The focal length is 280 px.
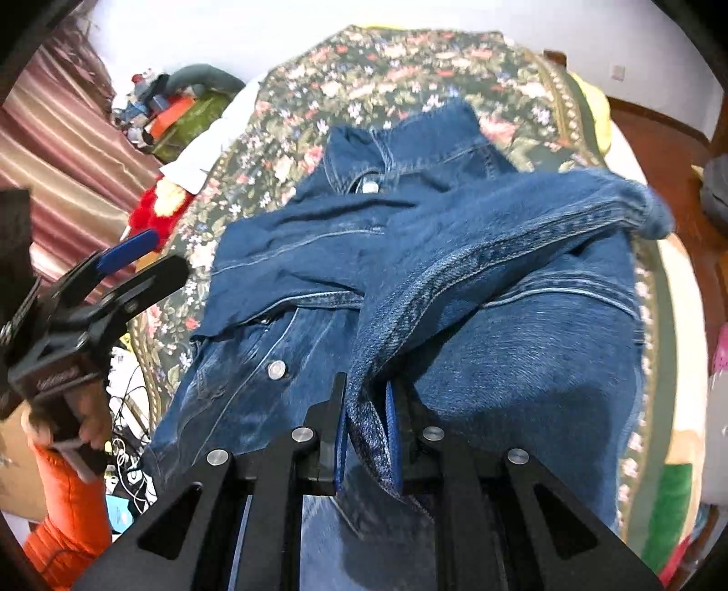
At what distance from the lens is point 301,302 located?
23.8cm

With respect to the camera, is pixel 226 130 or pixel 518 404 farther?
pixel 226 130

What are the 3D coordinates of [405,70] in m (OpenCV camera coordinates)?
(0.066, -0.403, 0.345)

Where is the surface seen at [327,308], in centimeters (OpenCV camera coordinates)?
(-3.2, 0.2, 23.1)

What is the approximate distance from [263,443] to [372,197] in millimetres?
237

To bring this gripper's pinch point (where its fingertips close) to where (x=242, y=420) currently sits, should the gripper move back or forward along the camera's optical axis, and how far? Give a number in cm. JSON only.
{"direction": "forward", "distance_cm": 5.0}

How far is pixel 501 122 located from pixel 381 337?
311 mm

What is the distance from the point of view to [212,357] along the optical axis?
29.9 centimetres

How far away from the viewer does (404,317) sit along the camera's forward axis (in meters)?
0.101

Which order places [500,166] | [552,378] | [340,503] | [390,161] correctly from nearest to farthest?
1. [552,378]
2. [340,503]
3. [500,166]
4. [390,161]

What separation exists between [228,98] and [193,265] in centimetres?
162.5

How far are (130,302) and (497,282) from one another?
0.163 m

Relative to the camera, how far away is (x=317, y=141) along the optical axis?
374 millimetres

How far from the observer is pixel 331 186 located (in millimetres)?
306

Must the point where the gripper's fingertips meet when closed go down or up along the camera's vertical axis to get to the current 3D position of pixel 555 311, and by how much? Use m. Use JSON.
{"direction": "up", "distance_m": 0.035}

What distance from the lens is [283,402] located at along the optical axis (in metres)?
0.187

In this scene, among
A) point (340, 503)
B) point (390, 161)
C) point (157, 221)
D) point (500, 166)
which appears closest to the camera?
point (340, 503)

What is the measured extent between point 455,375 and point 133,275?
0.153m

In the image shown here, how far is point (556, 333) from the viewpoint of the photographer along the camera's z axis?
92mm

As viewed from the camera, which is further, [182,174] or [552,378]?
[182,174]

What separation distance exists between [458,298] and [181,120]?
174.2cm

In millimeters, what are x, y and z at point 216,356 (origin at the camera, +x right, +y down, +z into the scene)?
(-178, 59, 295)

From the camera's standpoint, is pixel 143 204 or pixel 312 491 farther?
pixel 143 204

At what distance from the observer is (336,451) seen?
0.068 metres

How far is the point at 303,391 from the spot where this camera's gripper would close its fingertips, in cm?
8.2

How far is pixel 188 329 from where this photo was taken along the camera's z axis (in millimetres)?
381

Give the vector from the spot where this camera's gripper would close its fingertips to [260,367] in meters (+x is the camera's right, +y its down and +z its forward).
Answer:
(-0.090, 0.014, 0.090)
